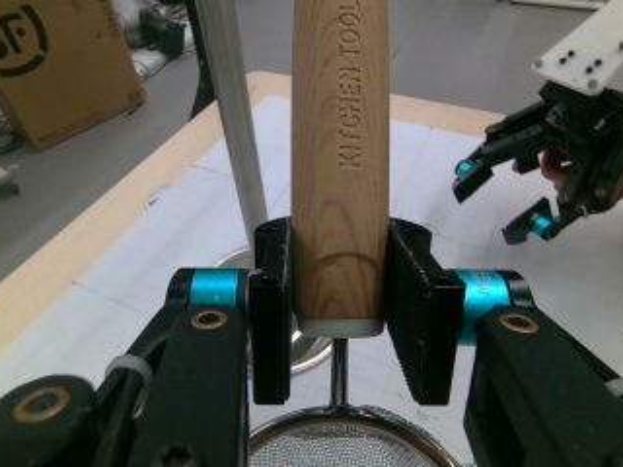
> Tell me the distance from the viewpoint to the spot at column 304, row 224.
8.8 centimetres.
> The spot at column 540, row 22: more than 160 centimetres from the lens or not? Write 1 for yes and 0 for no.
1
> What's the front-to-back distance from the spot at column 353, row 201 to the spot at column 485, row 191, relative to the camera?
39.9 centimetres.
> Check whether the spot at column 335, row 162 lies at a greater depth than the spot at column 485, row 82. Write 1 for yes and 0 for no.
0
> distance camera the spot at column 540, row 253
42.1 centimetres.
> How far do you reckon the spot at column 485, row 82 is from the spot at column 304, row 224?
215.0 centimetres.
